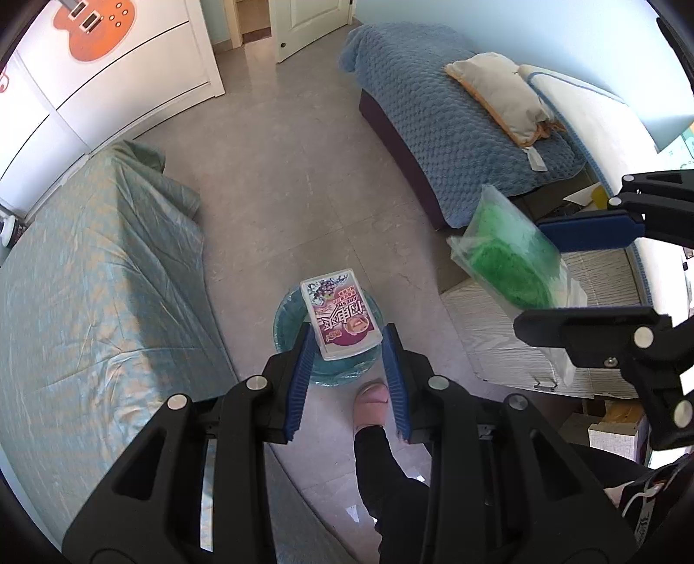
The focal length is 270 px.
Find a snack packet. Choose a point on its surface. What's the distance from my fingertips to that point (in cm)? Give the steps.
Where the fingertips would meet: pixel (347, 342), depth: about 13.1 cm
Snack packet: pixel (345, 328), depth: about 12.2 cm
Forward = object depth - fingertip depth = 12.2 - 13.1 = -0.9 cm
Right of the fingertips: about -0.1 cm
Down from the fingertips: about -0.9 cm
Total distance = sqrt(forward^2 + right^2 + down^2) = sqrt((-0.9)^2 + (-0.1)^2 + (-0.9)^2) = 1.3 cm
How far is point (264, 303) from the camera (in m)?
0.81
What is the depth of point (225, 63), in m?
1.10
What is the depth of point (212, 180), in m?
0.89
